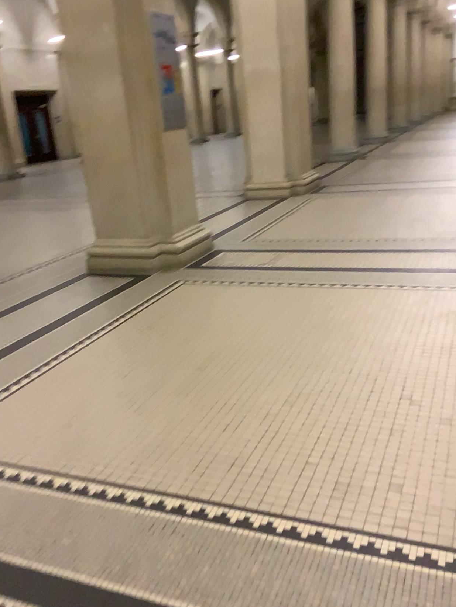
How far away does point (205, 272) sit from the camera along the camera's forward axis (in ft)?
16.1

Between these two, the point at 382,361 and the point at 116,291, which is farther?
the point at 116,291

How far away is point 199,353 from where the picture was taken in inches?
131

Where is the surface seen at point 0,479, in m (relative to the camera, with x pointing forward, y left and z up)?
(2.29, 0.89, -0.69)

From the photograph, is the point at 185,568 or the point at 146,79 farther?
the point at 146,79

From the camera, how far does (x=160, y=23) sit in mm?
4869

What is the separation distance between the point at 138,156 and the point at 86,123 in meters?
0.50

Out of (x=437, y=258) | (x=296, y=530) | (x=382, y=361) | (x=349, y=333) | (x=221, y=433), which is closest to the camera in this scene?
(x=296, y=530)

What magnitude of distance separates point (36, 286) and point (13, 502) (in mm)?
3081

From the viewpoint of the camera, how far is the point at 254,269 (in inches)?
192

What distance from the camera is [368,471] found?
2094 millimetres

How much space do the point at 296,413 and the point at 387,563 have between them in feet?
3.05

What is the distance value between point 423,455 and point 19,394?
2010mm

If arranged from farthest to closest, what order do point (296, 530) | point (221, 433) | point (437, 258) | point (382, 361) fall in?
point (437, 258)
point (382, 361)
point (221, 433)
point (296, 530)

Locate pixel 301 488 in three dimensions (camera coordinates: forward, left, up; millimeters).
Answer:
(2040, -259, -648)

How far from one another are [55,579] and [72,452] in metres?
0.71

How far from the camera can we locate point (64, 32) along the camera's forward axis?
472 centimetres

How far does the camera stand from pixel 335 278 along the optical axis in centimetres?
448

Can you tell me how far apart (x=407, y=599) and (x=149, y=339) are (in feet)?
7.64

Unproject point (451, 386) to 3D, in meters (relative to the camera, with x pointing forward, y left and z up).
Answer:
(2.66, -1.02, -0.38)

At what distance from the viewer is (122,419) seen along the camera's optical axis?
2663 mm

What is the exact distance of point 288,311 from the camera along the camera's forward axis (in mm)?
3831

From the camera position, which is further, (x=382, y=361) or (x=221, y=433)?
(x=382, y=361)
